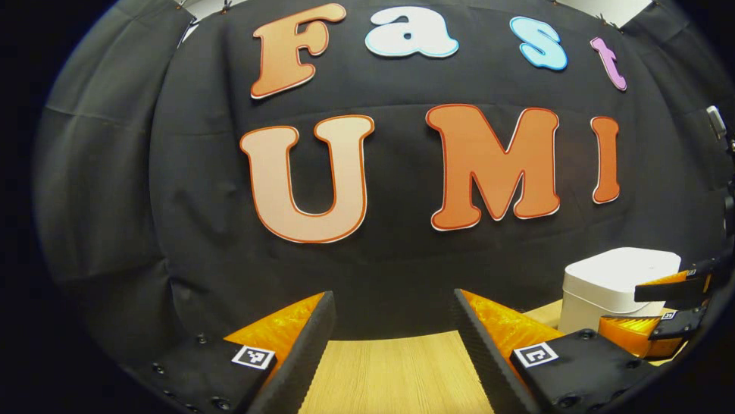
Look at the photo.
what is distance of the spot at <376, 120> to the camera
=> 48.7 cm
How far off is the spot at <424, 223> from whoever took this picture?
=> 49.5 cm
How far apart are the spot at <376, 120> and the spot at <228, 308> in real space, point to point?
=> 65.2 cm
how far away is the spot at <358, 318> from the camera in this shot
=> 52.2 cm
Which is nearer in depth, the spot at <234, 339> or the spot at <228, 308>?
=> The spot at <234, 339>
How far is the spot at <282, 133> from where the picture was taken?
=> 50.2 cm
